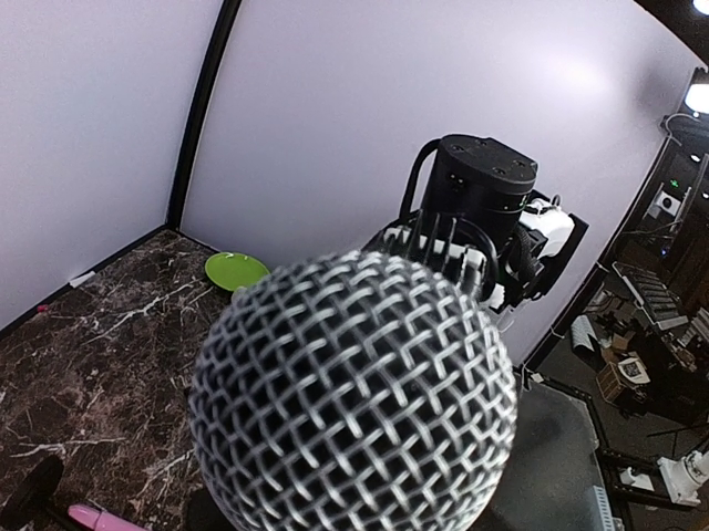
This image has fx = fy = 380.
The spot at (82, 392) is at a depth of 44.5 cm.
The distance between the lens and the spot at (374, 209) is 83.3 cm.
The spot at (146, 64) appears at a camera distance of 57.1 cm.
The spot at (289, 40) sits 71.3 cm from the camera.
